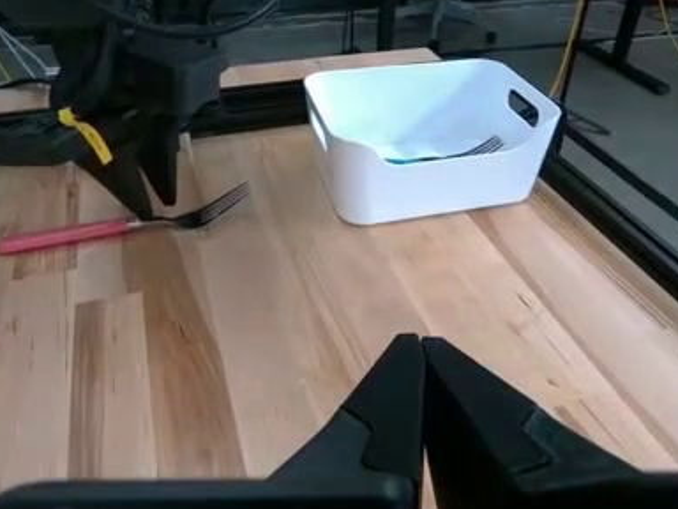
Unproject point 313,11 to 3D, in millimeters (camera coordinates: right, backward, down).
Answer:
(-158, -3679, -1553)

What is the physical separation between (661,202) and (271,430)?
7.012ft

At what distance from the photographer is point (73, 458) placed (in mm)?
310

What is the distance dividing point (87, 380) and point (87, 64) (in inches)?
7.82

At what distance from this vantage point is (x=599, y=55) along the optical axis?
3.124m

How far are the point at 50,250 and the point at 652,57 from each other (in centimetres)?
359.2

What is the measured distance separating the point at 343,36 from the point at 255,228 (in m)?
3.215

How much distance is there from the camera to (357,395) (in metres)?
0.079

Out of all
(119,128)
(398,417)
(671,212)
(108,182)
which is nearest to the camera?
(398,417)

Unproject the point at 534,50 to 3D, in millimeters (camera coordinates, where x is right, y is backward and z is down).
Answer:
(1104, -3170, -1152)

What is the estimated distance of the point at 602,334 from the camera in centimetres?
37.7

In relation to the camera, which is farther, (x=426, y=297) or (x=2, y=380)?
(x=426, y=297)

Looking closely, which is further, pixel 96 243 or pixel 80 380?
pixel 96 243

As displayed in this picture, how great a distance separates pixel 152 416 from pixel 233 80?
48.7cm

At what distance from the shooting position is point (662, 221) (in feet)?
6.422

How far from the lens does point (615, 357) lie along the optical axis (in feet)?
1.185

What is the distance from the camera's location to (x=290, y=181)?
0.527 metres

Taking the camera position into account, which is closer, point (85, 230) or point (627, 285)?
point (627, 285)

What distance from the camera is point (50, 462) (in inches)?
12.14

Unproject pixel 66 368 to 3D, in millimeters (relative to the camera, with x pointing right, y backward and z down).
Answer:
(-166, -358, 70)

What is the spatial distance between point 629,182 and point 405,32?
172.4 centimetres

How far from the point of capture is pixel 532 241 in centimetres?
45.8

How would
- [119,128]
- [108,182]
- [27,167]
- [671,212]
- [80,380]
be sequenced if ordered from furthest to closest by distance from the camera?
[671,212]
[27,167]
[108,182]
[119,128]
[80,380]
